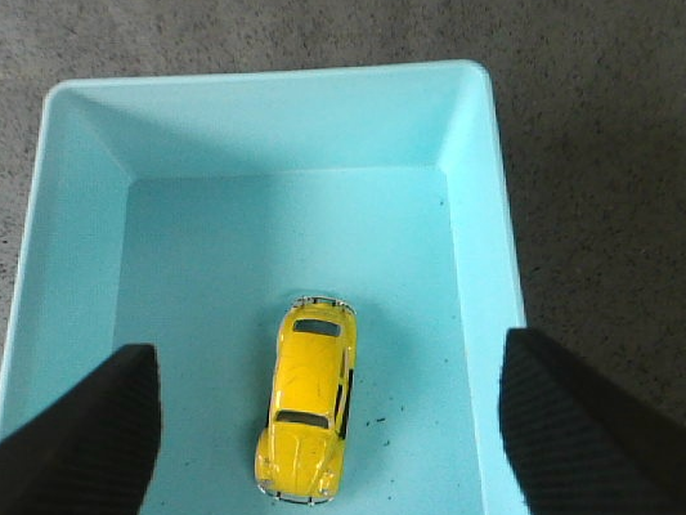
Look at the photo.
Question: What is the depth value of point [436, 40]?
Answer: 47.7 centimeters

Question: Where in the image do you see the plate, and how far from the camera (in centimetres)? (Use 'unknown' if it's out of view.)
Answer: unknown

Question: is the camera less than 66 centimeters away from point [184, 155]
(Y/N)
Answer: Y

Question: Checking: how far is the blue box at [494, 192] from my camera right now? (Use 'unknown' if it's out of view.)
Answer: 32.2 centimeters

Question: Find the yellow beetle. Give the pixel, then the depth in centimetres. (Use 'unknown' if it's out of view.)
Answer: [310, 401], 34.6 centimeters

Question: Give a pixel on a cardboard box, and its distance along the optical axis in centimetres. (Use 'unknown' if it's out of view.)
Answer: unknown

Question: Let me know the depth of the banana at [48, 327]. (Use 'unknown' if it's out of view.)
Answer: unknown

